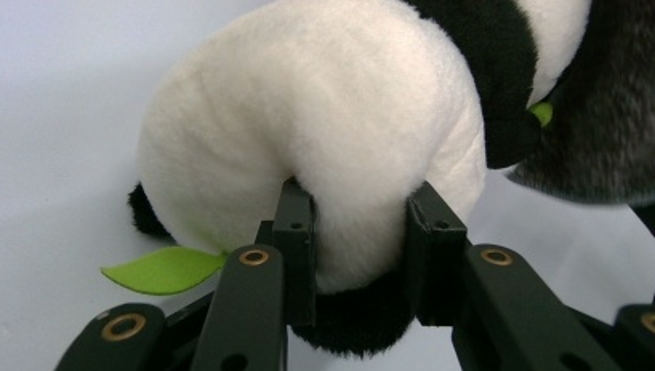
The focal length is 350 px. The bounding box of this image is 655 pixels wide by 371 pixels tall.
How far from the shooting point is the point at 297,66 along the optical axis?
90 mm

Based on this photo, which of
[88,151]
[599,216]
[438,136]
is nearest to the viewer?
[438,136]

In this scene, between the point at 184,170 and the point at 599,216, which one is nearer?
the point at 184,170

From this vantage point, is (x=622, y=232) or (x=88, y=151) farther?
(x=622, y=232)

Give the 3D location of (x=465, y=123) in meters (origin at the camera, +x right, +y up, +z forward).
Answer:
(0.046, 0.021, 0.117)

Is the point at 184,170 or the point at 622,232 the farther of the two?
the point at 622,232

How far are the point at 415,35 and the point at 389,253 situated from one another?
0.060 metres

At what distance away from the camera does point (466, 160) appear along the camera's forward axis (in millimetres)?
126

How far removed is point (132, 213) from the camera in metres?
0.155

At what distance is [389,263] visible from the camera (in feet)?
0.317

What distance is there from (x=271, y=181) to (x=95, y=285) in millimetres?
90

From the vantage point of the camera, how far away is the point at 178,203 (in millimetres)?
131

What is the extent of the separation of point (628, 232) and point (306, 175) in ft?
1.581

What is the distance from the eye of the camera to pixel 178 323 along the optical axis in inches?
2.53

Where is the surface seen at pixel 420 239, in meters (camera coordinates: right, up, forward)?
(0.021, -0.012, 0.080)

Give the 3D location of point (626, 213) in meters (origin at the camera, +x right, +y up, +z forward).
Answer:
(0.374, -0.035, 0.434)

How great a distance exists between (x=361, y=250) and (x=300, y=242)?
0.081ft

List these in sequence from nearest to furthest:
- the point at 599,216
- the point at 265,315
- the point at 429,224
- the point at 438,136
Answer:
the point at 265,315 < the point at 429,224 < the point at 438,136 < the point at 599,216

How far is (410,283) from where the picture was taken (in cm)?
8.8

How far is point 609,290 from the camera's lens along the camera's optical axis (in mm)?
331

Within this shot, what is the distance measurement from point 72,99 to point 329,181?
0.148 metres

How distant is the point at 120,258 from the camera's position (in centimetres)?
14.2

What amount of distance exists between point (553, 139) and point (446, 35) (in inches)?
5.18
